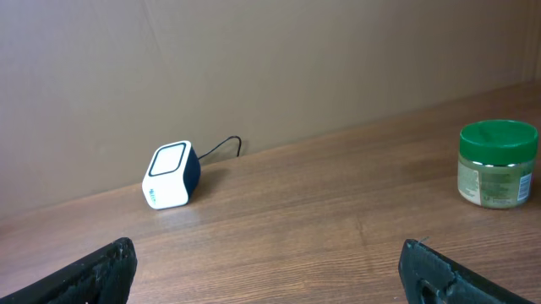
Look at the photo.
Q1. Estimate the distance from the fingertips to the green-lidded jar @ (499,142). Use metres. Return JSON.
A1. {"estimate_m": 0.31}

